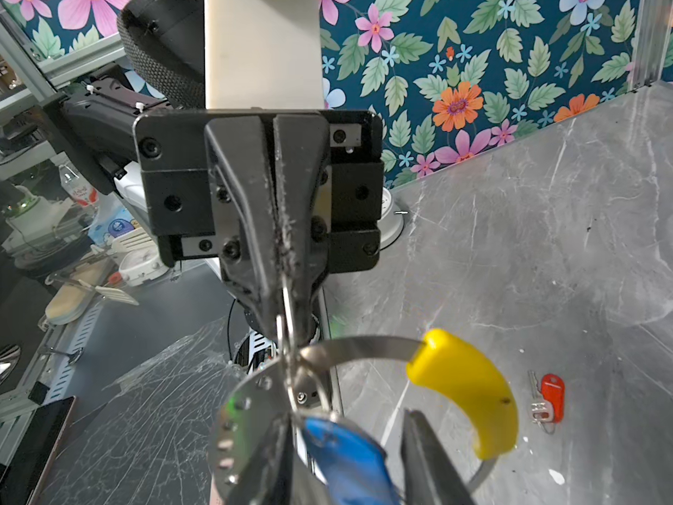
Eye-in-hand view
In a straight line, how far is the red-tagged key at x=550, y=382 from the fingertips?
About 384 millimetres.
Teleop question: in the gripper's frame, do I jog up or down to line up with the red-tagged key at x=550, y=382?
Down.
